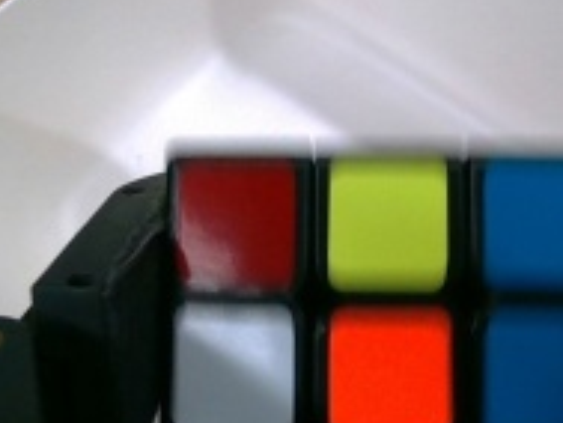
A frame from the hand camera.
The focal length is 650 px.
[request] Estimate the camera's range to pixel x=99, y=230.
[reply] 8.4 centimetres
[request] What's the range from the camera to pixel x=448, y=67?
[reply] 25.0 centimetres
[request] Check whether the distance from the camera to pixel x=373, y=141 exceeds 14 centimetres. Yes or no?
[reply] yes
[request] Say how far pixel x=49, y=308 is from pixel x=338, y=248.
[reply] 3.4 centimetres
